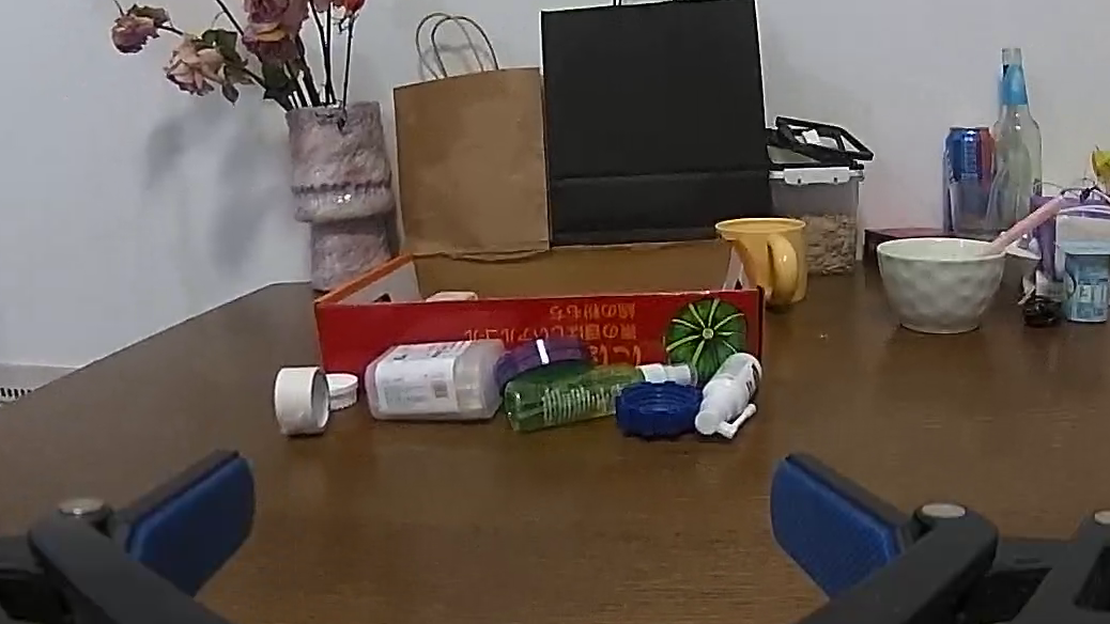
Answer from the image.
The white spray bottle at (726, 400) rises 2.8 centimetres from the work surface.
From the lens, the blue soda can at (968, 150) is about 85.3 centimetres away.
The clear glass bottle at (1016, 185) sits 83.6 centimetres from the camera.
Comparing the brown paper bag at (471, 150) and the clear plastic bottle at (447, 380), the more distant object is the brown paper bag.
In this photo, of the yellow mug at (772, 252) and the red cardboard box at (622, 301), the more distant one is the yellow mug.
